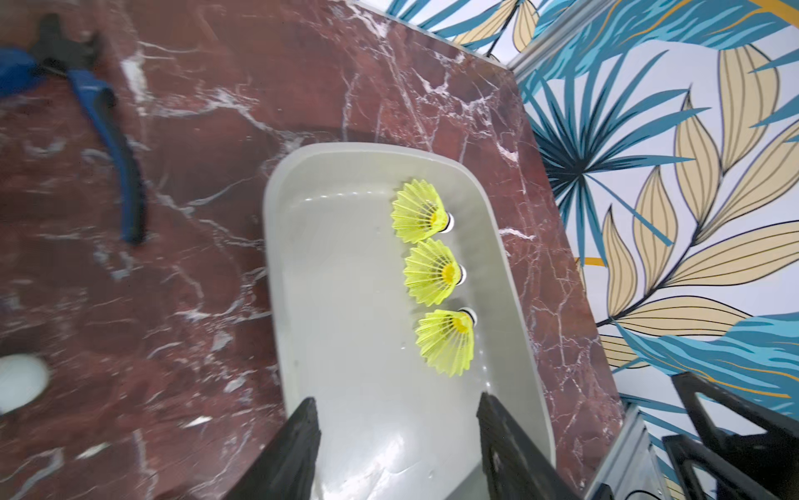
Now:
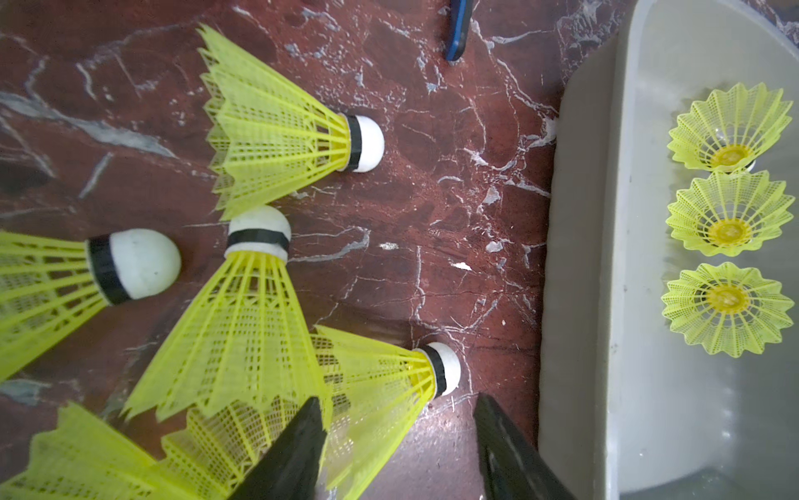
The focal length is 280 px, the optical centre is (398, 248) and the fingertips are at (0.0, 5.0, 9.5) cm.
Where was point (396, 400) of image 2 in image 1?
out of view
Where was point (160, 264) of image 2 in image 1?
out of view
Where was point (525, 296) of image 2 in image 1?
[281, 410]
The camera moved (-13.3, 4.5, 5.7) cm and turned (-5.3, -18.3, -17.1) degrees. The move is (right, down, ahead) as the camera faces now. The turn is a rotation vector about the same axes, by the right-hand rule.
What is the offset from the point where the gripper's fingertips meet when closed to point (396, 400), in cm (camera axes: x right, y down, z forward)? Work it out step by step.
Same point in image 1: out of view, so can't triangulate
Estimated depth ≈ 11.9 cm
Right of the camera ≈ -0.1 cm
Down from the camera ≈ 6.0 cm
From the fingertips = (right, down, depth) - fingertips = (-0.1, 6.0, 11.9) - (0.0, 5.0, 9.5) = (-0.1, 1.0, 2.4) cm
Between the fingers? no
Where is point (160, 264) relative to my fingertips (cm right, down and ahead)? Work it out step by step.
Same point in image 1: out of view, so can't triangulate
Estimated depth ≈ 11.0 cm
Right of the camera = (x - centre x) · depth / focal length = (160 - 398) · 11.0 / 280 = -9.3 cm
Down from the camera = (y - centre y) · depth / focal length = (264 - 248) · 11.0 / 280 = 0.6 cm
From the fingertips = (right, down, depth) - fingertips = (-9.3, 0.6, 11.0) - (0.0, 5.0, 9.5) = (-9.3, -4.4, 1.5) cm
Between the fingers? no
